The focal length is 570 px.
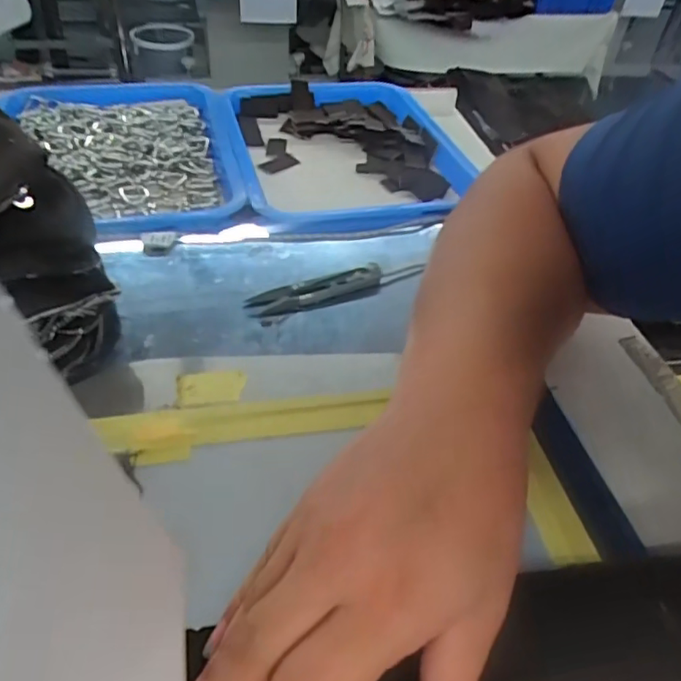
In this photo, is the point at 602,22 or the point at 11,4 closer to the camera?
the point at 11,4

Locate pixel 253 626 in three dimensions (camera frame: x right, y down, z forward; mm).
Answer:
(-31, 101, 204)

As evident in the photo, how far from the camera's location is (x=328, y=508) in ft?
0.715

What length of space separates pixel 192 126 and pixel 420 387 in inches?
18.44

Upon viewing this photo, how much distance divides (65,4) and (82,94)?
2.076 metres

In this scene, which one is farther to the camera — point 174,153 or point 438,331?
point 174,153

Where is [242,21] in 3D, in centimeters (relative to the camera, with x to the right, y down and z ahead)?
(-37.5, -122.8, 221.1)

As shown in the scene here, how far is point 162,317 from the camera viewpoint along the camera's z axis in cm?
39.3

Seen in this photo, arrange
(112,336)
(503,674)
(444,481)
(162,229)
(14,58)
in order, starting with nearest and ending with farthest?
(444,481)
(503,674)
(112,336)
(162,229)
(14,58)

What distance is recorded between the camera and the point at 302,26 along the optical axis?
2.519m

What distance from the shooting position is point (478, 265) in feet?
1.069

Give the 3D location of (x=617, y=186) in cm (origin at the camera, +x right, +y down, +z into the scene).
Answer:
(15.3, -8.5, 31.8)

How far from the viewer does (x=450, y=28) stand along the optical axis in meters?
1.831

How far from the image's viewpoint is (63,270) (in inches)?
12.80

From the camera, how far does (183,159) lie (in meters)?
0.560

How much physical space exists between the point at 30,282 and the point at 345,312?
0.650 ft

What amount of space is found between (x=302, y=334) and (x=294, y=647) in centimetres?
22.4

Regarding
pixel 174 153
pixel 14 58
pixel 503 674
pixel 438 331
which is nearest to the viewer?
pixel 503 674

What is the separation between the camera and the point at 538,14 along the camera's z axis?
192.8 cm

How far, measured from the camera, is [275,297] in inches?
16.18

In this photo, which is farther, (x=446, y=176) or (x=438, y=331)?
(x=446, y=176)

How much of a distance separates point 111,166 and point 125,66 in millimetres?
2227

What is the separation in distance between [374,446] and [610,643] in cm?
13.9
